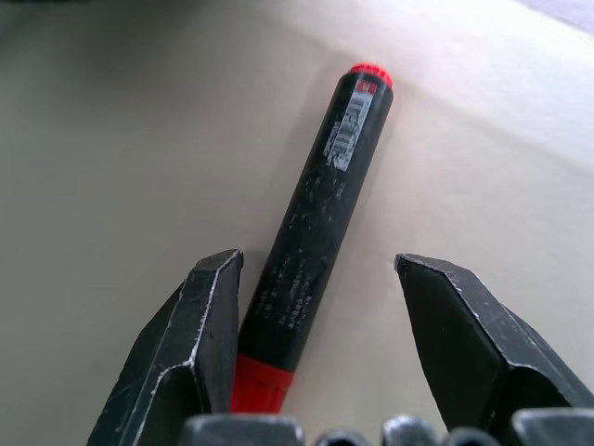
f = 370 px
**Question:** Looking at this photo, what's the depth of point (543, 184)? Answer in centimetres. Digits only.
**Answer:** 12.6

**Question:** which of point (484, 227) and point (265, 348) does the camera see from farther away
**Answer:** point (484, 227)

**Question:** what is distance between point (576, 287) and point (543, 184)
Answer in centimetres. Digits only.
**Answer:** 3.6

**Question:** Camera distance of point (406, 37)? Answer in centimetres. Digits only.
**Answer:** 13.5

